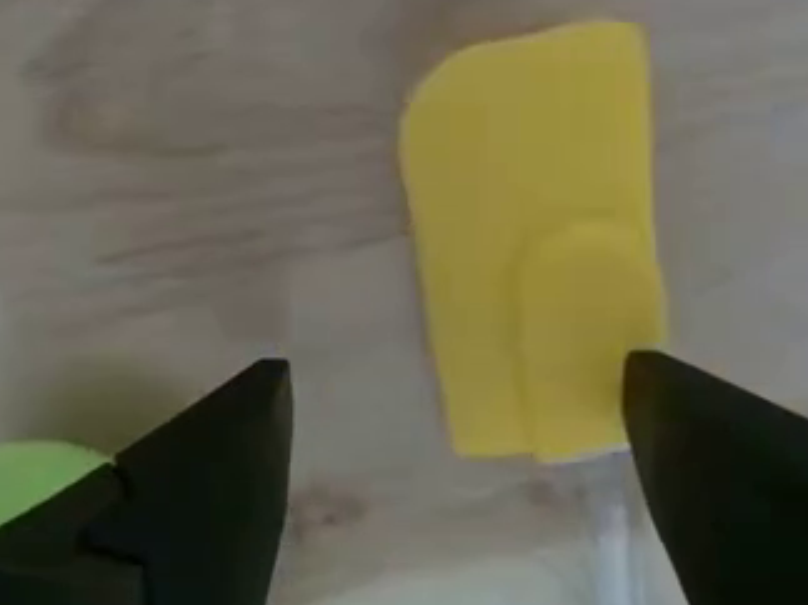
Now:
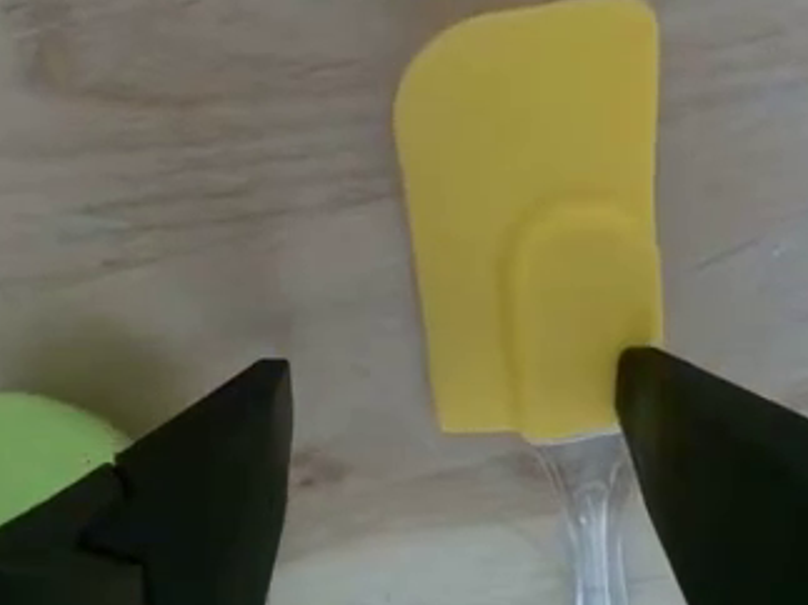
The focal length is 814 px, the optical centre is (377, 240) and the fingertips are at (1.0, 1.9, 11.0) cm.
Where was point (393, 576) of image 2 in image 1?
out of view
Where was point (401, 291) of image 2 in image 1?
[412, 322]
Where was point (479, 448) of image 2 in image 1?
[494, 473]
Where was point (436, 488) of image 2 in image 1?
[450, 522]
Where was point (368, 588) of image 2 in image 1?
out of view
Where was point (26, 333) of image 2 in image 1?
[51, 383]
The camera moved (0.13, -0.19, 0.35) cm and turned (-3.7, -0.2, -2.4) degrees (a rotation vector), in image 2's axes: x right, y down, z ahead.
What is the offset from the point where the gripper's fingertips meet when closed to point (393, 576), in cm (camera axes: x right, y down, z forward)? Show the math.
In image 1: out of view, so can't triangulate
Depth by eye: about 11.0 cm
Right of the camera = (x - centre x) * depth / focal length = (393 - 377) * 11.0 / 814 = 0.2 cm
Down from the camera = (y - centre y) * depth / focal length = (576 - 240) * 11.0 / 814 = 4.5 cm
From the fingertips = (right, down, depth) - fingertips = (0.2, 4.5, 11.0) - (1.0, 1.9, 11.0) = (-0.8, 2.6, 0.0) cm
Between the fingers? no
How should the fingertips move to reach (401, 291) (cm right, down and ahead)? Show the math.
In image 1: (412, 322)
Lens distortion: small
Corrected for the turn = (412, 322) rotated by (3.7, 0.2, 2.4) degrees = (412, 271)
Disparity in y = 271 - 291 = -20 px
Pixels from centre = 271 - 240 = 31 px
Depth = (focal length * move down - pixels from centre * move ahead) / disparity = (814 * (-0.19) - 31 * 0.35) / (-20) = (-154.66 - 10.85) / (-20) = -165.51 / (-20) = 8.3 cm
Right of the camera = (x - centre x) * depth / focal length = (401 - 377) * 8.3 / 814 = 0.2 cm
Down from the camera = (y - centre y) * depth / focal length = (291 - 240) * 8.3 / 814 = 0.5 cm
From the fingertips = (right, down, depth) - fingertips = (0.2, 0.5, 8.3) - (1.0, 1.9, 11.0) = (-0.8, -1.4, -2.7) cm
Between the fingers? no
